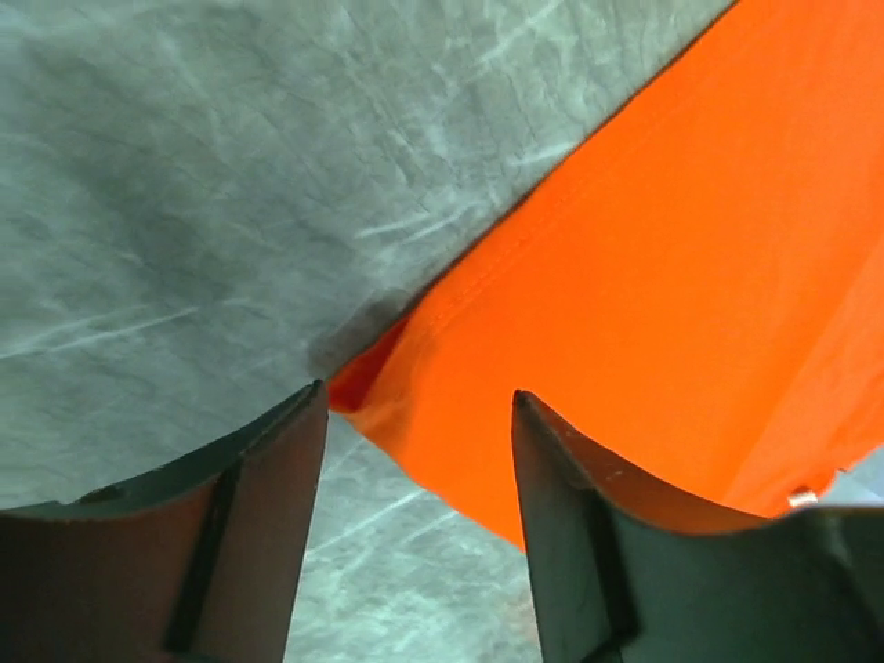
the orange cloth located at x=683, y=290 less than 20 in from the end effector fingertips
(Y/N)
Y
